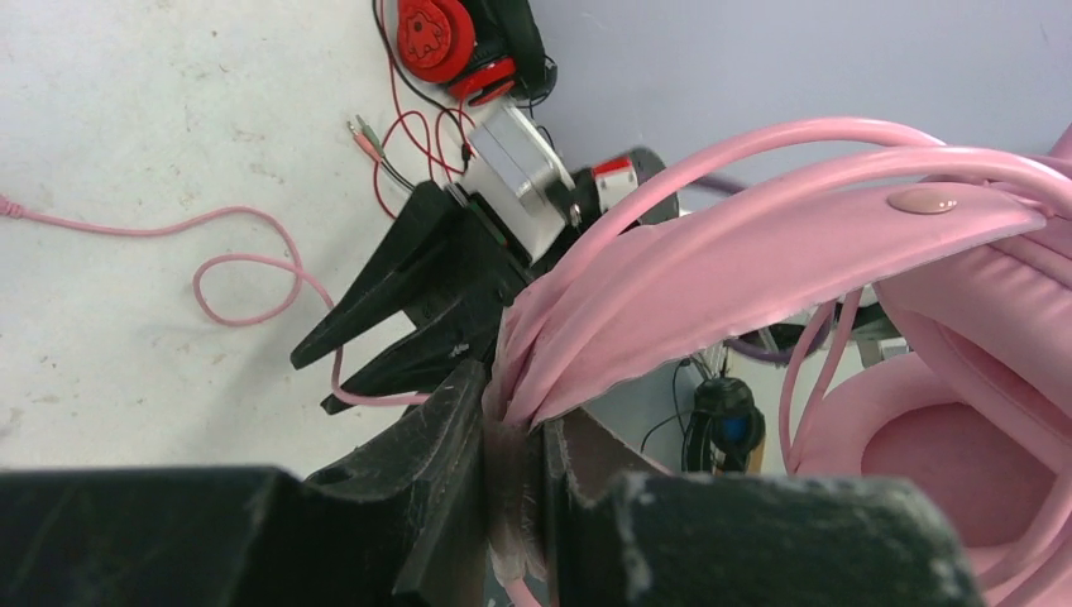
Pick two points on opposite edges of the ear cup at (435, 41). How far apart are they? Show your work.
True size ≈ 7.9 cm
Opposite edges: (397, 41), (474, 41)
Size in the image = 474 − 397 = 77 px
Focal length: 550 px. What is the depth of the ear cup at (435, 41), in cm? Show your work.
Distance from the camera = focal length × true size ÷ size in the image = 550 × 7.9 ÷ 77 = 56.4 cm
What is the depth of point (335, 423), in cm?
46.4
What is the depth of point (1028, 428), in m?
0.128
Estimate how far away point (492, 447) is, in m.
0.110
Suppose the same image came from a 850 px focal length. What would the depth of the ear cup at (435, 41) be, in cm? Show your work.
Distance from the camera = focal length × true size ÷ size in the image = 850 × 7.9 ÷ 77 = 87.2 cm
